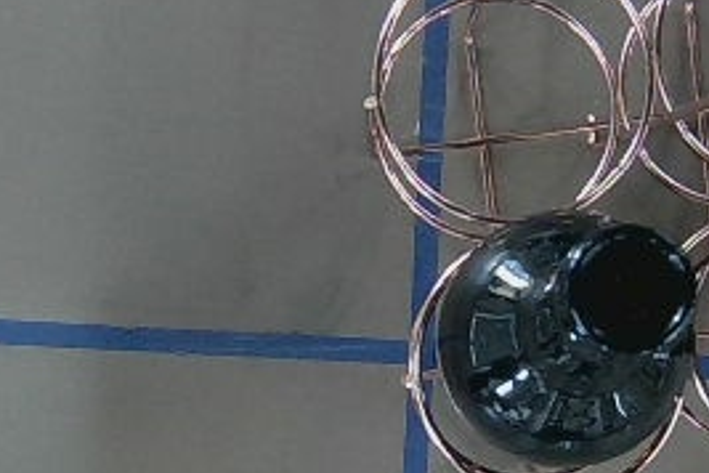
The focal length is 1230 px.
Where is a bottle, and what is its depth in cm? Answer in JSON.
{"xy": [566, 322], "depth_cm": 24.3}
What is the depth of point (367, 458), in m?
0.498
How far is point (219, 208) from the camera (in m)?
0.490
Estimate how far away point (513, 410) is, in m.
0.330
